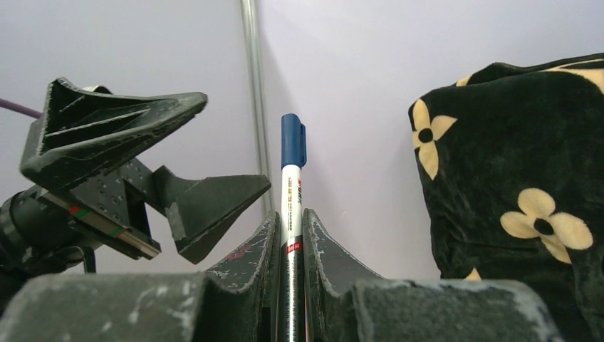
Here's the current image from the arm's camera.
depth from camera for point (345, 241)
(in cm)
86.8 centimetres
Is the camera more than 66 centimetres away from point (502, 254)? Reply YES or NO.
NO
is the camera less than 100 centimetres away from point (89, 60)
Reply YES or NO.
YES
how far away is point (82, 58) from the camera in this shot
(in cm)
59.1 centimetres
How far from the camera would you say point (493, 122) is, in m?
0.475 metres
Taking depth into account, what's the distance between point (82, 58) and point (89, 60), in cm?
1.1 centimetres
